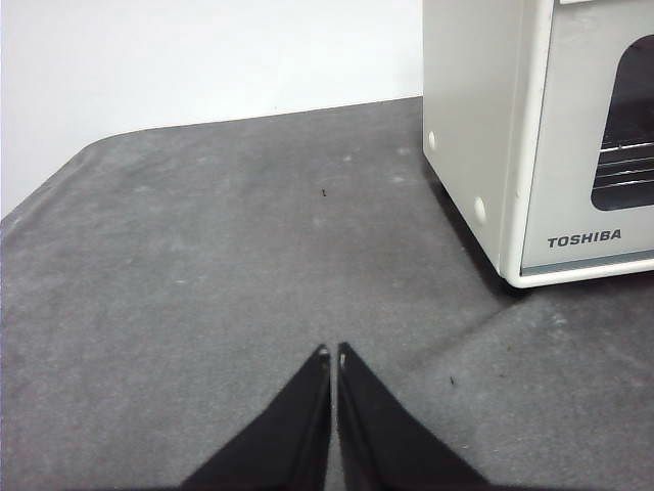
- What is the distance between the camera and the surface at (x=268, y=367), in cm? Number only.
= 27.9
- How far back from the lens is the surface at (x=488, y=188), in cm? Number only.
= 27.4
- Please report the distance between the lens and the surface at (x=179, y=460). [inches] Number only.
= 9.2
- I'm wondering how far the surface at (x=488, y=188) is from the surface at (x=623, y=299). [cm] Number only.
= 11.5
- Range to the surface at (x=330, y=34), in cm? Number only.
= 64.4
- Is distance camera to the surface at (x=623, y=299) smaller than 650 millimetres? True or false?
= true
